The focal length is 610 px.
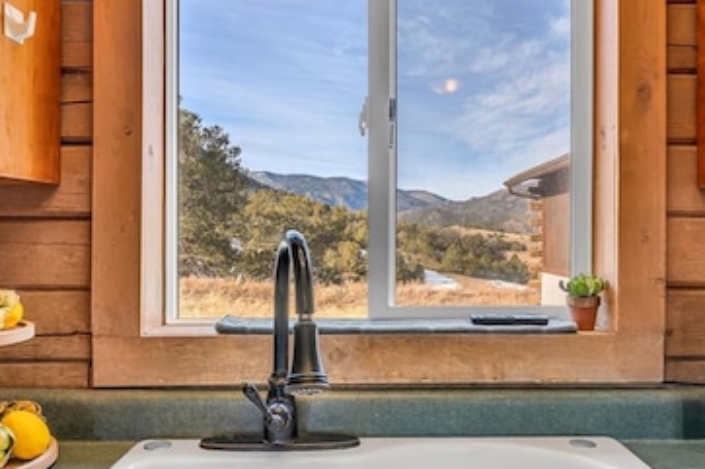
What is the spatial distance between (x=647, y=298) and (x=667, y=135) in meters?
0.32

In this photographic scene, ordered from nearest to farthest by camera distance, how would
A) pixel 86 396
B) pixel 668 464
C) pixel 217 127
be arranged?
pixel 668 464 → pixel 86 396 → pixel 217 127

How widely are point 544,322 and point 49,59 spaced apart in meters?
1.06

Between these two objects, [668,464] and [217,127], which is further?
[217,127]

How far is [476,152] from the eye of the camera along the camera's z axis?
1347 mm

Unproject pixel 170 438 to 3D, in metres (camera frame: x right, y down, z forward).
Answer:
(-0.33, 0.38, 1.13)

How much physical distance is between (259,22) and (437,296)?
730mm

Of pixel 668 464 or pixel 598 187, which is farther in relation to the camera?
pixel 598 187

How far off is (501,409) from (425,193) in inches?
19.5

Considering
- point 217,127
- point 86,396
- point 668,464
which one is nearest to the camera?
point 668,464

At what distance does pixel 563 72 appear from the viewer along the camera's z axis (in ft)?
4.37

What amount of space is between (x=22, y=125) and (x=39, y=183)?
16cm

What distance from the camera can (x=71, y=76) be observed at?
1.21 m

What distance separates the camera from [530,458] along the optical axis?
3.35 feet

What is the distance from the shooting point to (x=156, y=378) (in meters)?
1.17

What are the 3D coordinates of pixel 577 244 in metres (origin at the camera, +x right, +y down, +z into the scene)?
(0.49, 0.02, 1.29)

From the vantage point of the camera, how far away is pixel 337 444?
105 cm

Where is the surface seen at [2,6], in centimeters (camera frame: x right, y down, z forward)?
(-55, -36, 102)

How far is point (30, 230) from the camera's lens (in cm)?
120

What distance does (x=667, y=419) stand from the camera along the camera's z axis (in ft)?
3.58

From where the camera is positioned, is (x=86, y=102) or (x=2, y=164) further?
(x=86, y=102)

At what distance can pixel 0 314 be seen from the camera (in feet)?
3.28

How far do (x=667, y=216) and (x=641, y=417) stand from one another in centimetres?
39
